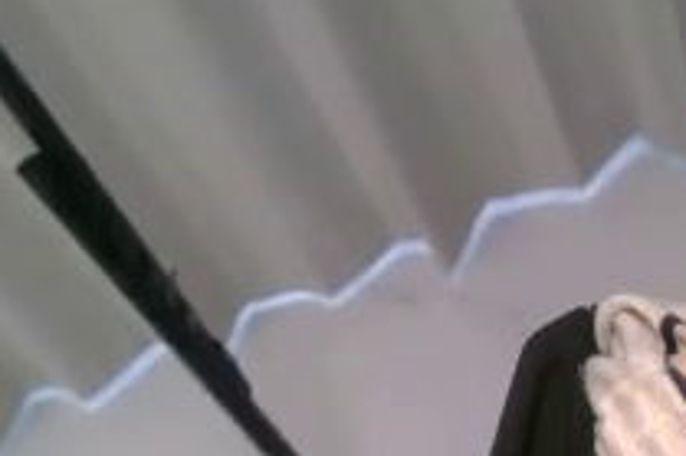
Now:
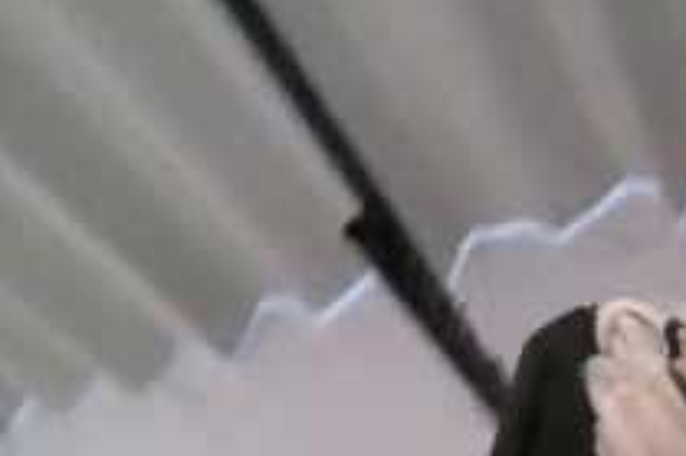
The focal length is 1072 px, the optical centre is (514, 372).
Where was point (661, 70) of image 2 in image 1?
[416, 122]
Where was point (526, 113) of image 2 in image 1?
[287, 171]
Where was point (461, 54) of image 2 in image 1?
[213, 109]
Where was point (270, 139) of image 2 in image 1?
[23, 208]
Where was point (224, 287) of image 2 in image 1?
out of view
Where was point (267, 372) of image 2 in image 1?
out of view
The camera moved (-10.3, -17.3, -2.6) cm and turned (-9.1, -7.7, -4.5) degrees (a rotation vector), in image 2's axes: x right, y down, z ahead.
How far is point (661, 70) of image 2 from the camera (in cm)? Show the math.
Match in image 1: (416, 122)
Lens distortion: small
Without the rotation = (416, 122) rotated by (9.1, 7.7, 4.5) degrees = (587, -67)
Parallax in y = -67 - 70 = -137 px
Pixels from centre = -67 - 372 = -439 px
Depth = (focal length × move down - pixels from centre × move ahead) / parallax = (1072 × (-17.3) - (-439) × (-2.6)) / (-137) = (-18545.6 - 1141.4) / (-137) = -19687 / (-137) = 143.7 cm
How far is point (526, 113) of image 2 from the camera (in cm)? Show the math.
Match in image 1: (287, 171)
Lens distortion: small
Without the rotation = (287, 171) rotated by (9.1, 7.7, 4.5) degrees = (451, -19)
Parallax in y = -19 - 113 = -132 px
Pixels from centre = -19 - 372 = -391 px
Depth = (focal length × move down - pixels from centre × move ahead) / parallax = (1072 × (-17.3) - (-391) × (-2.6)) / (-132) = (-18545.6 - 1016.6) / (-132) = -19562.2 / (-132) = 148.2 cm
